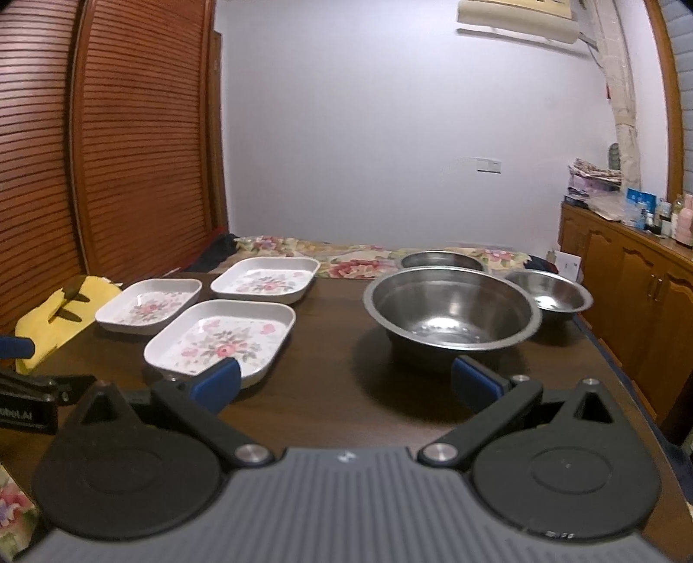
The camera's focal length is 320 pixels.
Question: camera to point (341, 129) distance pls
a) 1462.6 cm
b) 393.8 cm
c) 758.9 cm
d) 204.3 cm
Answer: d

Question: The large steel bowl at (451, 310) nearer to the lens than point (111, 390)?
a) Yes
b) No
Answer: b

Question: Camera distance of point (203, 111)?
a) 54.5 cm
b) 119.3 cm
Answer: b

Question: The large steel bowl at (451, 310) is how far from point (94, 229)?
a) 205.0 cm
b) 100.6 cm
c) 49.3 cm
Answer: b

